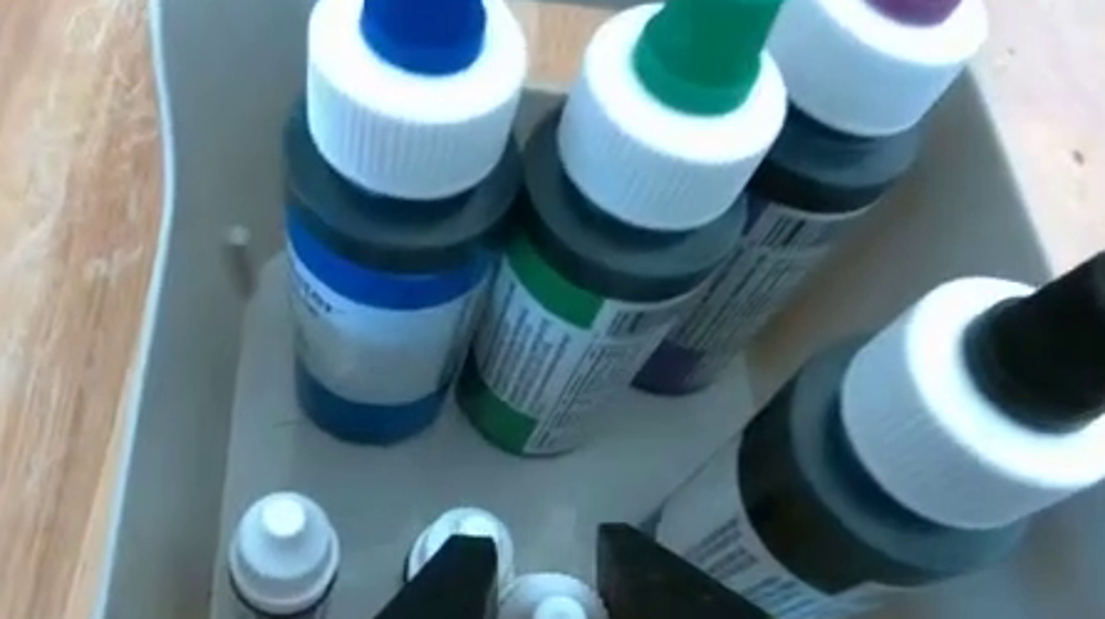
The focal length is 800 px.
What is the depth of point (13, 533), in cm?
16.1
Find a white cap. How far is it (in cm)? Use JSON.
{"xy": [977, 471], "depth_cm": 8.7}
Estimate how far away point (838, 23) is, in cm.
11.0
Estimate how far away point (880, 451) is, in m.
0.094
